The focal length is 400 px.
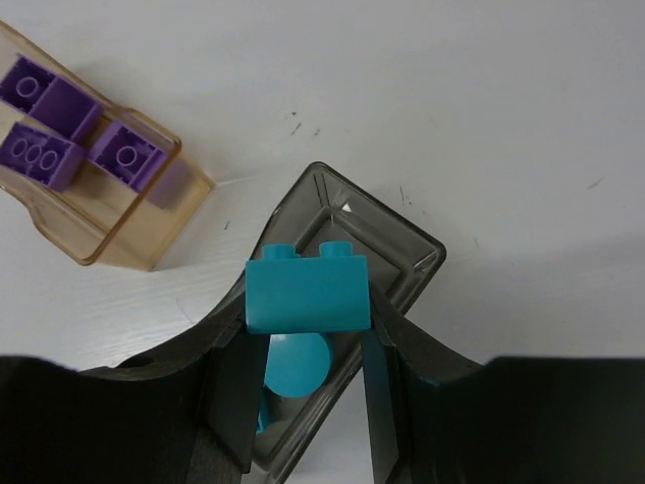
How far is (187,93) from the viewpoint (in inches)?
11.18

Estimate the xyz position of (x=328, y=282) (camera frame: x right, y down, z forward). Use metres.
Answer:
(0.002, 0.010, 0.103)

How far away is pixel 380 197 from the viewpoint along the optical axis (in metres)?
0.258

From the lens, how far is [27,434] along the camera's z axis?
35 mm

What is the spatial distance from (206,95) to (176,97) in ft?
0.071

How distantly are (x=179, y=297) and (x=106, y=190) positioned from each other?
0.092m

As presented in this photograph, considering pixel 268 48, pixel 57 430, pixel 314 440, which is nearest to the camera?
pixel 57 430

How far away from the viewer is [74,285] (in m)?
0.264

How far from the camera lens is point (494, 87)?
0.267 metres

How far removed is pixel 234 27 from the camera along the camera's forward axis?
292mm

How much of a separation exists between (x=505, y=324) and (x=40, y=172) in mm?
306

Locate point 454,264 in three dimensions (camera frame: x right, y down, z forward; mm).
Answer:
(82, 14, 246)

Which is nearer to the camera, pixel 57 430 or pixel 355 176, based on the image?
pixel 57 430

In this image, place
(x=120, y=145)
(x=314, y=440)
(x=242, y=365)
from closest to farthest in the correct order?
(x=242, y=365), (x=314, y=440), (x=120, y=145)

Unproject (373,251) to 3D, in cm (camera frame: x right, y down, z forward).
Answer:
(3.2, 0.6, 25.1)

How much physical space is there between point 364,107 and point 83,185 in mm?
200

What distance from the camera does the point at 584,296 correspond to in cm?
23.7

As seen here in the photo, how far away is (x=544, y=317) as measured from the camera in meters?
0.237

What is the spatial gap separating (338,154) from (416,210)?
2.49 inches

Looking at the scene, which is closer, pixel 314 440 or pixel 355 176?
pixel 314 440

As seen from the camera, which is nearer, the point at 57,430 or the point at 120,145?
the point at 57,430

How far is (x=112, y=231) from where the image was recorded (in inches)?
7.84

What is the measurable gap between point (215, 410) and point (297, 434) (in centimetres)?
17.3
